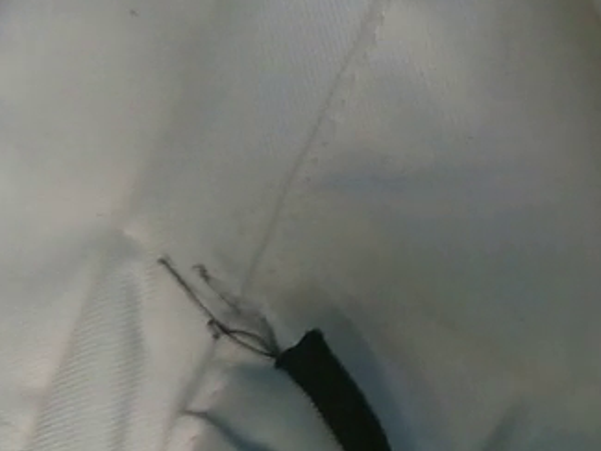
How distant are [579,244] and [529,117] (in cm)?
2.5

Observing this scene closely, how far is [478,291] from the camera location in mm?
131

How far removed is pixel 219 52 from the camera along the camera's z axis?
144 millimetres

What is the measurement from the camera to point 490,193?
0.131m

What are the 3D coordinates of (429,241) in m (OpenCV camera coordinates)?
(0.024, 0.003, 0.133)

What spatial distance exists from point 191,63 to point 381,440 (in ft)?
0.271

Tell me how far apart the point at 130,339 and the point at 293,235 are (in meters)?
0.043

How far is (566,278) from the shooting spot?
5.10 inches

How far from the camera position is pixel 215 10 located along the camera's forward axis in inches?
5.74

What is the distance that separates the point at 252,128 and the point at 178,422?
6.0 centimetres

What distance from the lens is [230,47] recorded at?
0.143 m

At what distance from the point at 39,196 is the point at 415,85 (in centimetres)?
8.4

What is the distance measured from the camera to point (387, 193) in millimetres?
134

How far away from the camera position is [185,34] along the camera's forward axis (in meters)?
0.148

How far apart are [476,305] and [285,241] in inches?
1.48

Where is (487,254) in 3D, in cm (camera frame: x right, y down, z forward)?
(3.4, 0.5, 13.1)

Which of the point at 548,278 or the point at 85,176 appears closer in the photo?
the point at 548,278

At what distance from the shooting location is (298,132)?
13.7 centimetres

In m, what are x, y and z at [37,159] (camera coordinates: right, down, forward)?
(-0.058, -0.014, 0.159)

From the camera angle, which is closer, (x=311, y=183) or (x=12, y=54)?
(x=311, y=183)

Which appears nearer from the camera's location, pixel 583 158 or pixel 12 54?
pixel 583 158
